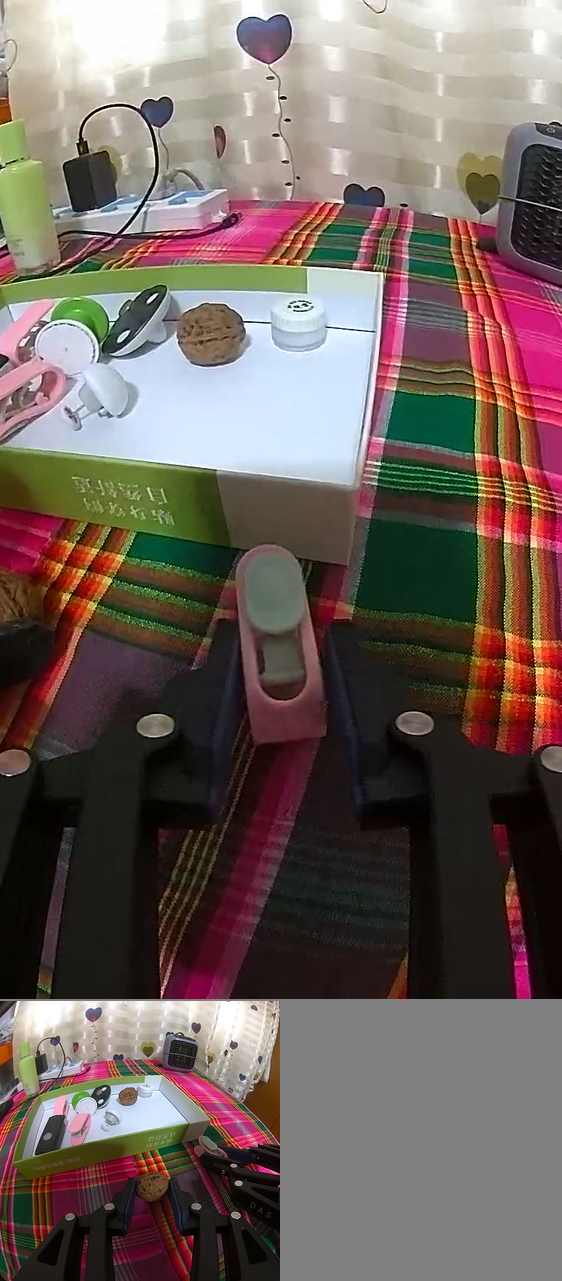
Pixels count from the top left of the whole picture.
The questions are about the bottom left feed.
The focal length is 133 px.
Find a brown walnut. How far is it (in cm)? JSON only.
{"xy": [152, 1189], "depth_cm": 10.4}
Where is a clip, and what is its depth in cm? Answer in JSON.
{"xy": [207, 1145], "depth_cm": 14.5}
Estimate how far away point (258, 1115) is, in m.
0.74
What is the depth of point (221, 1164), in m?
0.12
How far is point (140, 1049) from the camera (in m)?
0.46
